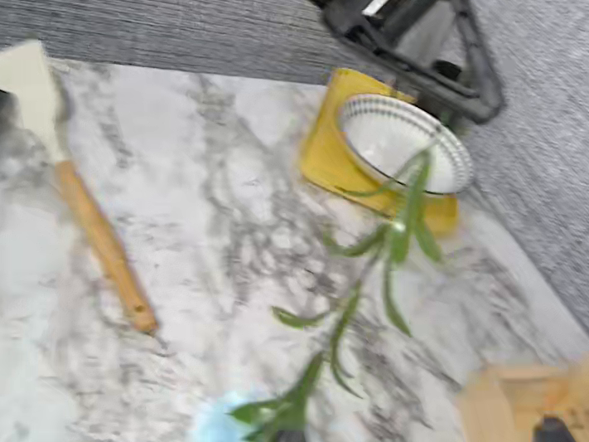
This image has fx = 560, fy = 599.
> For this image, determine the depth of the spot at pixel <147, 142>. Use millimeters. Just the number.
673
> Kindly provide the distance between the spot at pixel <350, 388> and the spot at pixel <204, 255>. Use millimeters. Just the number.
184
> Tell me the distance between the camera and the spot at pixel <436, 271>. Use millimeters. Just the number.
654
